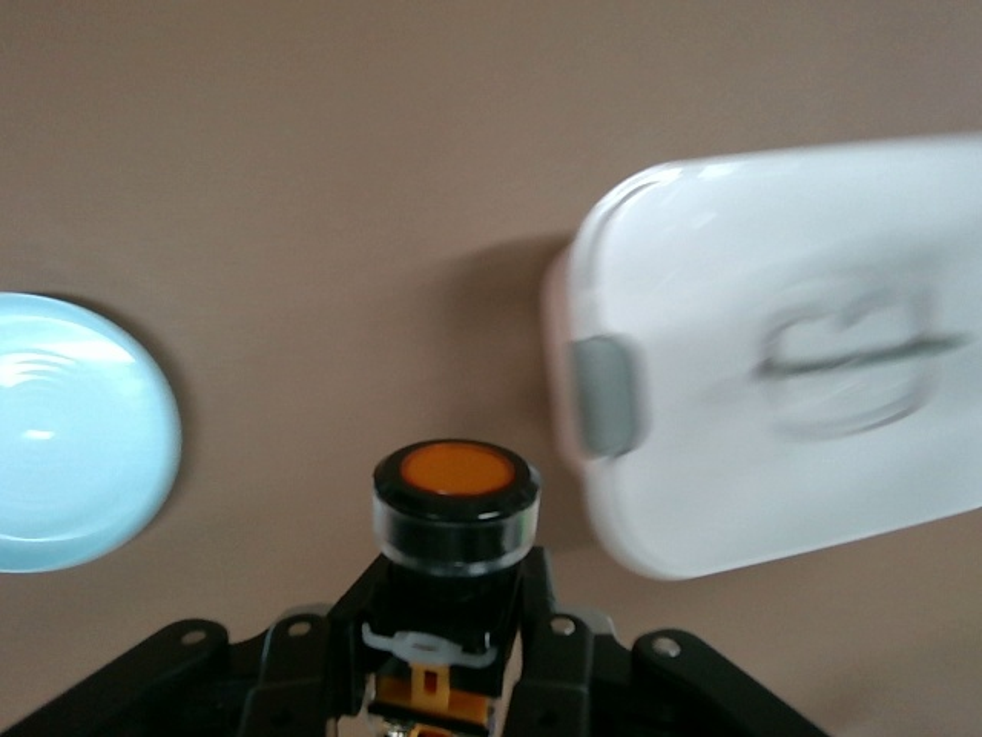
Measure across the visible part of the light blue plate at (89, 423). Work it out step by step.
Real span ≈ 16.8 cm
Opposite edges: (90, 312), (90, 559)
Apparent span = 559 − 312 = 247 px
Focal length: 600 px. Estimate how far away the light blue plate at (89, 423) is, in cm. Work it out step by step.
Depth = focal length × real span / apparent span = 600 × 16.8 / 247 = 40.8 cm
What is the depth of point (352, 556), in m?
0.455
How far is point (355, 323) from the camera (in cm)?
43.6
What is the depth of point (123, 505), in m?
0.408
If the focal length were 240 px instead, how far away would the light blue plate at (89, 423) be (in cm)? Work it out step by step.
Depth = focal length × real span / apparent span = 240 × 16.8 / 247 = 16.3 cm
